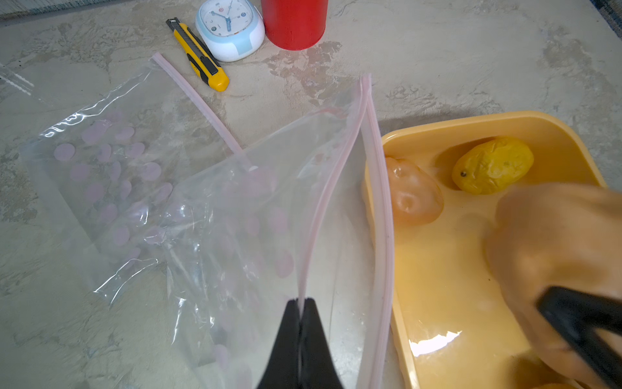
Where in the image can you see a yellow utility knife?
[199,56]

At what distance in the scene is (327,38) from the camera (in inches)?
14.62

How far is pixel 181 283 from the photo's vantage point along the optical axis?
0.876 feet

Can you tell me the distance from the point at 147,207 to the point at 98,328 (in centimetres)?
13.9

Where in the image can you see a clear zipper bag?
[256,215]

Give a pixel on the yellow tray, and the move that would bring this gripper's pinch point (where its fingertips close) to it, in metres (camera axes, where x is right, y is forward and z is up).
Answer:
(447, 293), offset (0.178, 0.167, -0.068)

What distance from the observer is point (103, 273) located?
0.270 meters

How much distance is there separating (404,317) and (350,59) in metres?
0.360

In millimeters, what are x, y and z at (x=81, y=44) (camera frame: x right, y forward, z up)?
(-372, 368, 230)

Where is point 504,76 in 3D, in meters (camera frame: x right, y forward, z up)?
(0.334, 0.354, 0.171)

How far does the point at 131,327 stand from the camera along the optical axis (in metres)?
0.254

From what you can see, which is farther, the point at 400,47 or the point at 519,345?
the point at 400,47

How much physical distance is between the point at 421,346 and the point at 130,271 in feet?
1.179

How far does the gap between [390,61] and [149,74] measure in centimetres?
39.5

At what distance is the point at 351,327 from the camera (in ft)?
0.835

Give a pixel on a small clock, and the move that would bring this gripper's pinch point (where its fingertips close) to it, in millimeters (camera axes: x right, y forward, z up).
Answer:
(228, 26), offset (-111, 241, 286)

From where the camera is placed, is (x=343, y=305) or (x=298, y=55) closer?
(x=343, y=305)

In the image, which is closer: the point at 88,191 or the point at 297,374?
the point at 297,374

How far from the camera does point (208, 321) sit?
0.850 ft

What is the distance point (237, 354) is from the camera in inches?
10.07

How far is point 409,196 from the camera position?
237 mm
